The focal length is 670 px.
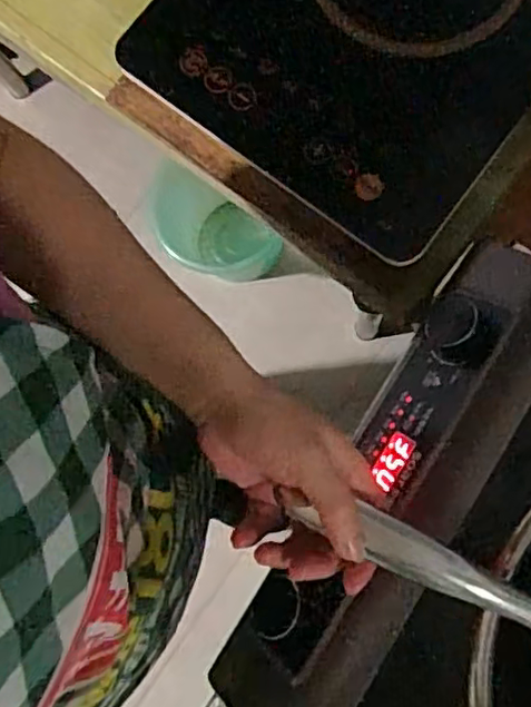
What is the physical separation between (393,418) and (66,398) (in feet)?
0.826

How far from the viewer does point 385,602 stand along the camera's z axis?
440 mm

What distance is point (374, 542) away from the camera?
1.175 ft

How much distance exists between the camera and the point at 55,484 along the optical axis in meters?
0.264

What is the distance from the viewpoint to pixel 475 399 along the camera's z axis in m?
0.439

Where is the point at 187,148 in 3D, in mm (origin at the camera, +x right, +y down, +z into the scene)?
(-63, -177, 567)

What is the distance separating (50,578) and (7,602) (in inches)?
0.74

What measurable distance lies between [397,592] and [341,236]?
0.261 meters

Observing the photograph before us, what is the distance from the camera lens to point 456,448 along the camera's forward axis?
43.3cm

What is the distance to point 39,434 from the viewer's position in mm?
257

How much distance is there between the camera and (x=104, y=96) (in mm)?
582

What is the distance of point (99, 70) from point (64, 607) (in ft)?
1.520

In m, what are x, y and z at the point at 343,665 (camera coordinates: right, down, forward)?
(0.052, 0.191, 0.435)

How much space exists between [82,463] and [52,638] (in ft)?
0.213

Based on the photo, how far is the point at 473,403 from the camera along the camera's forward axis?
43.8 centimetres

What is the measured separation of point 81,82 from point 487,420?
0.448 m

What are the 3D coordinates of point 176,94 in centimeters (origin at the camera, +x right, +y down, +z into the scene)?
(-6.7, -20.5, 51.8)

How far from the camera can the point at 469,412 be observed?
0.437 m
